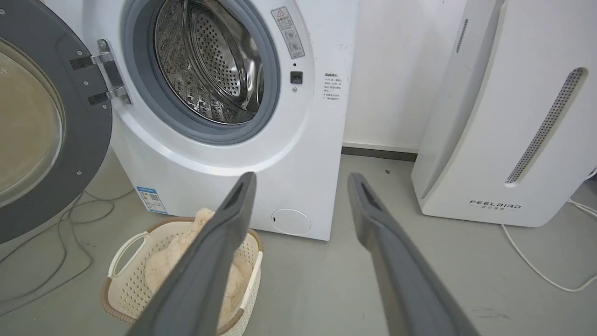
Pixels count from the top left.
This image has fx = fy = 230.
1. Say whether the surface at (266, 272) is located less than 0.3 m from the camera that shot this. Yes or no?
no
2. Tell which is farther away: the surface at (387, 108) or the surface at (507, 34).
the surface at (387, 108)
3. How much farther than the surface at (528, 23) is the surface at (476, 84) from the camera?
0.117 m
